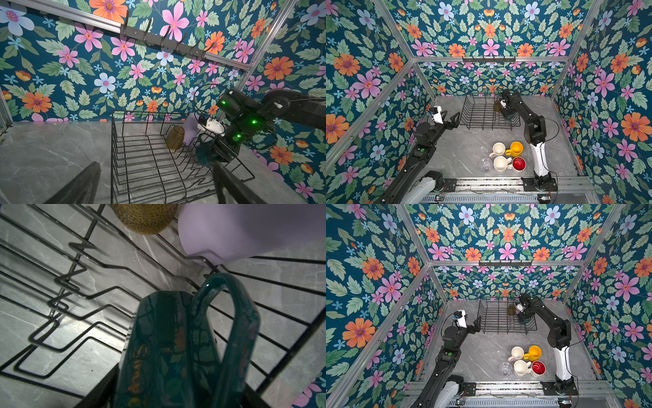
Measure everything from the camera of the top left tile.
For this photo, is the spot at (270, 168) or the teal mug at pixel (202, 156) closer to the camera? the teal mug at pixel (202, 156)
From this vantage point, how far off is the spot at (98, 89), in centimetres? 51.2 centimetres
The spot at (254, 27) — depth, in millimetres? 608 millimetres
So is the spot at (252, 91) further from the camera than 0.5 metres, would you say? yes
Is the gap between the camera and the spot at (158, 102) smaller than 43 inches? yes
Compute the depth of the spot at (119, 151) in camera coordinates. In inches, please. 17.8 inches
